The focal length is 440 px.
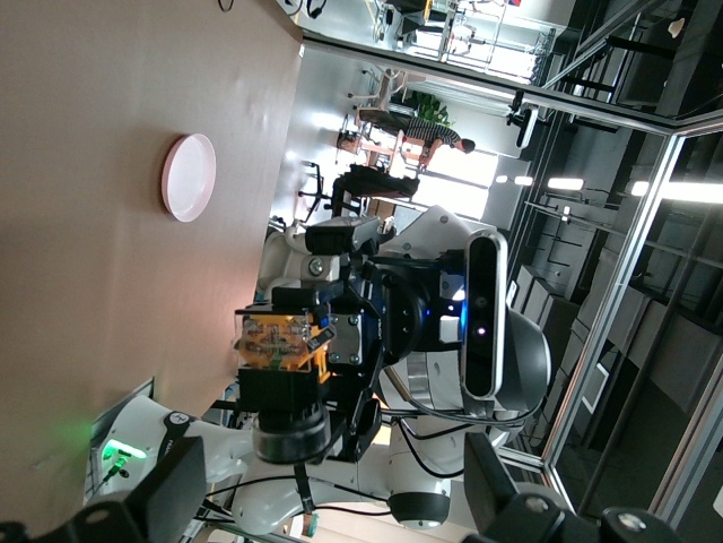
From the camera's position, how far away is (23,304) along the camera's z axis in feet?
1.94

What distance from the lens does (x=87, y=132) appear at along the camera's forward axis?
61.7cm

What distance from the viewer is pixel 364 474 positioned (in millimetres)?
692

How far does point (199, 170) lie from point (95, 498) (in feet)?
2.28

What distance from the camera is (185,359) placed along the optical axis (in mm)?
1143

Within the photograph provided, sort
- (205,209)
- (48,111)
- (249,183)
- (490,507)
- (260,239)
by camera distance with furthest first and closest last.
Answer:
(260,239) → (249,183) → (205,209) → (48,111) → (490,507)

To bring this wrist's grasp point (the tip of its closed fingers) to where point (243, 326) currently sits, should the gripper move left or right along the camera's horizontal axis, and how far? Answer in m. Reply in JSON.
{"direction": "left", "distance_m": 0.056}

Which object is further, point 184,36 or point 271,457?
point 184,36

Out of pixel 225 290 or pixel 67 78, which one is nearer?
pixel 67 78

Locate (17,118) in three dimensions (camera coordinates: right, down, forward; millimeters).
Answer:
(-408, -186, 510)

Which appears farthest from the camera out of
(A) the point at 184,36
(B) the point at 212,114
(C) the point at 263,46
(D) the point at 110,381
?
(C) the point at 263,46

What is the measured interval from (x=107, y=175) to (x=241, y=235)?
0.62 meters

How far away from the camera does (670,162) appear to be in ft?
4.08

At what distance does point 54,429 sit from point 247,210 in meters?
0.74

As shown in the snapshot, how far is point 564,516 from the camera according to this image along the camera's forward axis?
0.331 ft

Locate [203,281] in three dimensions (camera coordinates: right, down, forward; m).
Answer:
(-0.417, 0.012, 1.131)

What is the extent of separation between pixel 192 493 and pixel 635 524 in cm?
12.3

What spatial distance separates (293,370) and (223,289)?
109.6cm

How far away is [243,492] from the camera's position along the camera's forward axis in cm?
72.2

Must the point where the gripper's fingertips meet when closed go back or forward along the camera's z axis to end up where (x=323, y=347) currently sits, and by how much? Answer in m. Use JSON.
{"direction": "forward", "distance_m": 0.087}

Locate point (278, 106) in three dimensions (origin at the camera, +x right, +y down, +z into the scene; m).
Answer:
(-0.258, -0.504, 1.300)

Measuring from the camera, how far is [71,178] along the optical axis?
24.08 inches

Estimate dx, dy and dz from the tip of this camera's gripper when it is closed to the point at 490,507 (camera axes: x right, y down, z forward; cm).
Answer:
(4.4, -0.1, -4.8)

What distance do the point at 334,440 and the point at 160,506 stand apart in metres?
0.17

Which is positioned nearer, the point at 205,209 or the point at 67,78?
the point at 67,78

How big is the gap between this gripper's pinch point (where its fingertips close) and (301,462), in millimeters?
95

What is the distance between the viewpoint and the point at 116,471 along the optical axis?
0.85 m
